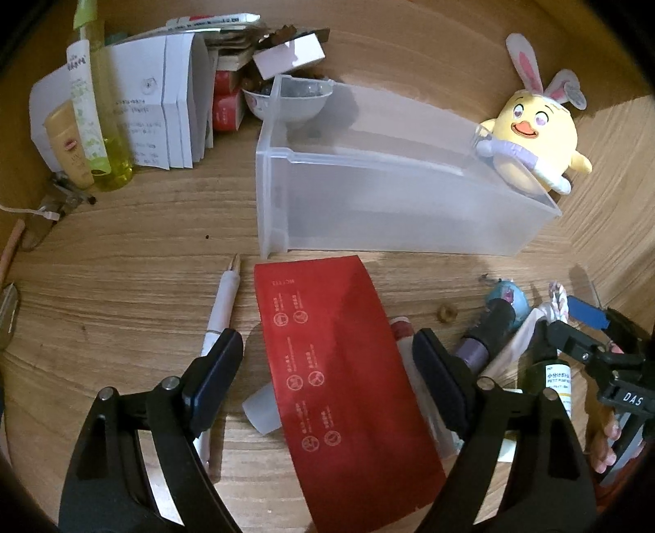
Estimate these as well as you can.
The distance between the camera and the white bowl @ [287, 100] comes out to 20.9 cm.
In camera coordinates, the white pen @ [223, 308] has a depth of 12.6 cm.
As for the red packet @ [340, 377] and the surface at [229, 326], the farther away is the surface at [229, 326].
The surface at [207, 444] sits 8.7 cm from the camera.
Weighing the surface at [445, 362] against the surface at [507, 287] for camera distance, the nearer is the surface at [445, 362].
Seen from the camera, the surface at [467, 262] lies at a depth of 19.3 cm.
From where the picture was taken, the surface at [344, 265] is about 12.4 cm away.
